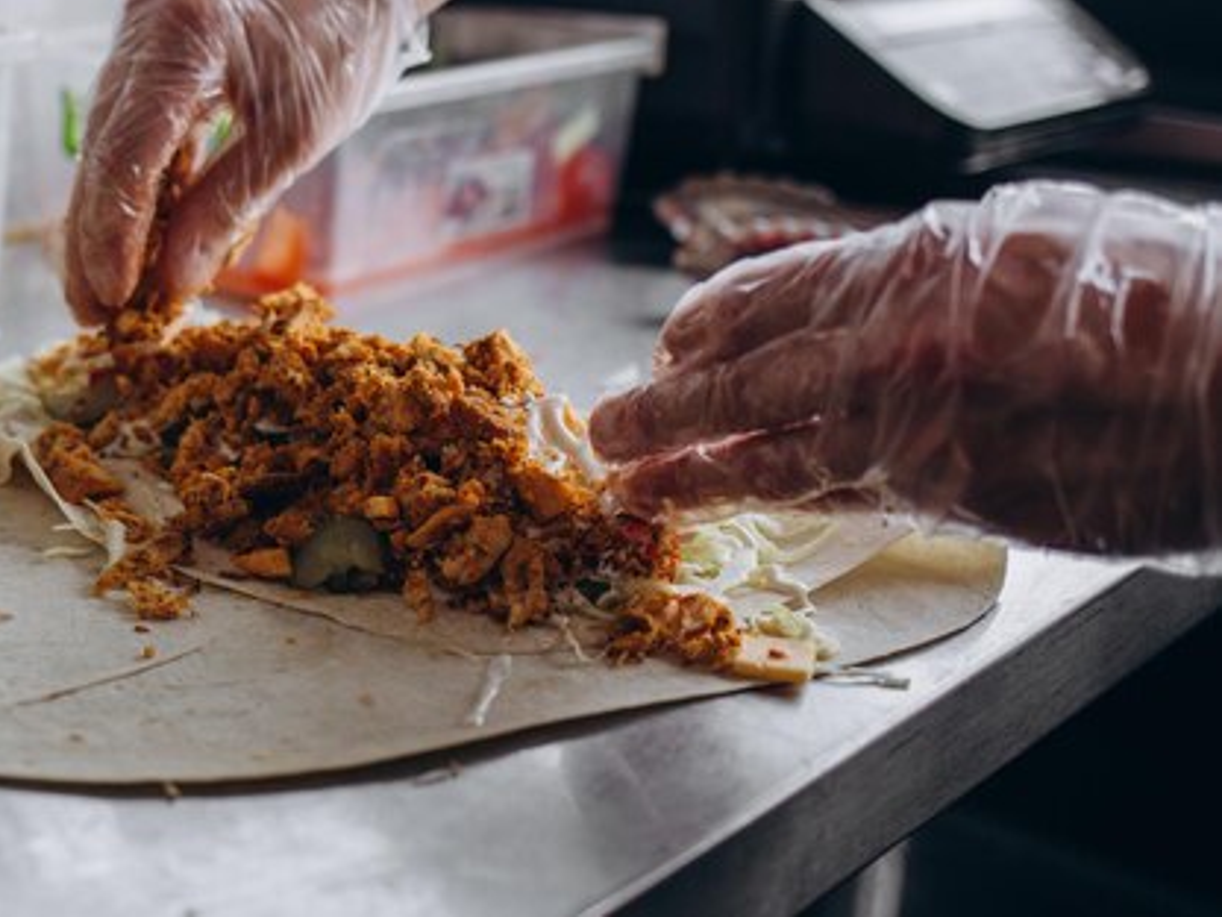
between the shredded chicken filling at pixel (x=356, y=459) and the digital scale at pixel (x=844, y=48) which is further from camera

the digital scale

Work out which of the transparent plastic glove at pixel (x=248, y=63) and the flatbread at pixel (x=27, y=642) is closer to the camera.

the flatbread

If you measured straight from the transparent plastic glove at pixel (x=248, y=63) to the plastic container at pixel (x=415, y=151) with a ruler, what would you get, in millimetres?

167 mm

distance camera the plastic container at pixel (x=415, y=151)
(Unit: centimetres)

90.1 cm

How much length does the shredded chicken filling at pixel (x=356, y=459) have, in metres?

0.175 m

